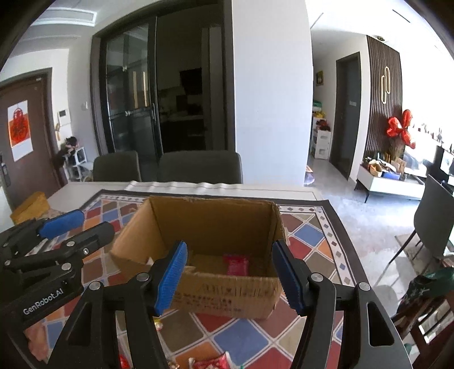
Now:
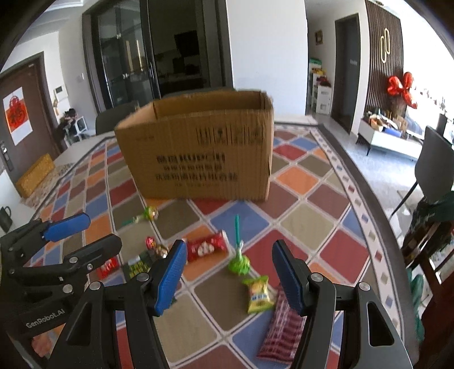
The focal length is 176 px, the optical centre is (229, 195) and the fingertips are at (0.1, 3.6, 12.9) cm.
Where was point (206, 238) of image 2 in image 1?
[212, 360]
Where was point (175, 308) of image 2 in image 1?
out of view
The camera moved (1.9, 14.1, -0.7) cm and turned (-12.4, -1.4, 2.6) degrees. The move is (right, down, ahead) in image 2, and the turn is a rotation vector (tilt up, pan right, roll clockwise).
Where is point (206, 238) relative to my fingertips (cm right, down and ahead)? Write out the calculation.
Same point in image 1: (212, 360)
Lens distortion: too large to triangulate
Depth ≈ 21.9 cm
Right of the camera = (x - centre x) × depth / focal length = (206 - 229) × 21.9 / 176 = -2.9 cm
Down from the camera = (y - centre y) × depth / focal length = (238 - 195) × 21.9 / 176 = 5.4 cm
Offset = (right, down, depth) - fingertips = (-2.9, 5.4, 21.9) - (0.1, 3.6, 12.9) = (-3.0, 1.8, 9.0) cm
If I closed now, would that point be between the fingertips? no
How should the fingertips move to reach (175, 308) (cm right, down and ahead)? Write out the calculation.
Same point in image 1: out of view, so can't triangulate
Depth ≈ 16.7 cm
Right of the camera ≈ -6.3 cm
Down from the camera ≈ 13.3 cm
Offset = (right, down, depth) - fingertips = (-6.3, 13.3, 16.7) - (0.1, 3.6, 12.9) = (-6.4, 9.7, 3.8) cm
If I closed now, would that point be between the fingertips? no
